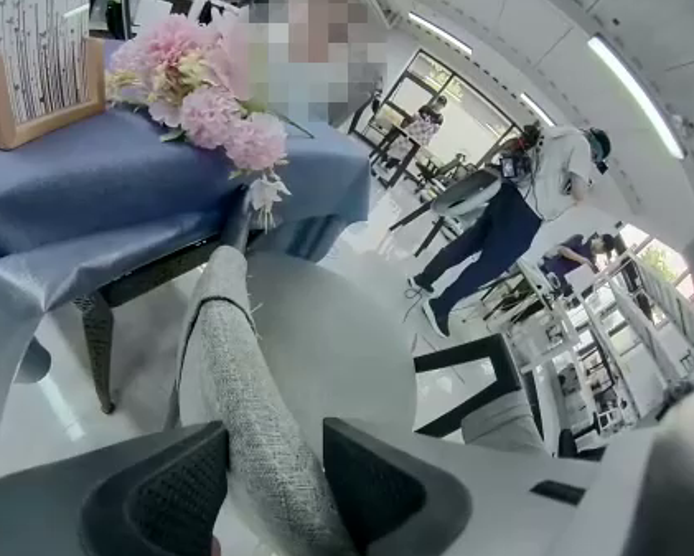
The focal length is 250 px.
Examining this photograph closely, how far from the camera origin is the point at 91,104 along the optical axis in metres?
0.109

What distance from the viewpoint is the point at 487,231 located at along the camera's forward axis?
158.7 centimetres

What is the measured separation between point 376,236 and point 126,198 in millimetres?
2063

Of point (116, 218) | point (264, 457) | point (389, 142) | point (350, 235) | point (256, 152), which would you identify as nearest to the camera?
point (264, 457)

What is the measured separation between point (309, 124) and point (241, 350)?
17.45 inches

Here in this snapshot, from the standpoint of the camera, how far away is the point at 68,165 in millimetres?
76

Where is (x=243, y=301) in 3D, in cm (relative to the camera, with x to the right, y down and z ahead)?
(-5.2, 1.1, 11.8)

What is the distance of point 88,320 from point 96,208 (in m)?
0.362

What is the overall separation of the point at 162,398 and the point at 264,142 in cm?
72.6

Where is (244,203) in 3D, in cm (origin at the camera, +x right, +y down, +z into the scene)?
(-8.0, -6.2, 18.7)

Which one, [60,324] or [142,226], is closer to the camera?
[142,226]

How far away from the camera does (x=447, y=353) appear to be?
20.16 inches

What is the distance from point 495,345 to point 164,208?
1.713ft

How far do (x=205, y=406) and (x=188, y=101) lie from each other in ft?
0.619

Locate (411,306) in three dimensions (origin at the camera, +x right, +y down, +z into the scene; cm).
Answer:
(43.9, 18.5, 172.3)

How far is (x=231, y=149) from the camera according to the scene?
0.512 ft

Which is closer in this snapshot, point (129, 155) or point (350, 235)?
point (129, 155)

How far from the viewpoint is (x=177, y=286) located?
764 mm

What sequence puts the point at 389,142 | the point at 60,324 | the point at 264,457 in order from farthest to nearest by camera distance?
the point at 389,142, the point at 60,324, the point at 264,457

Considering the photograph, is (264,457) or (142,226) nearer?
(264,457)

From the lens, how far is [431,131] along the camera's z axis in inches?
128.08

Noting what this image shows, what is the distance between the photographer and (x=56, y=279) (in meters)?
0.066

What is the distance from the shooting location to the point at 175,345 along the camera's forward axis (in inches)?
25.12
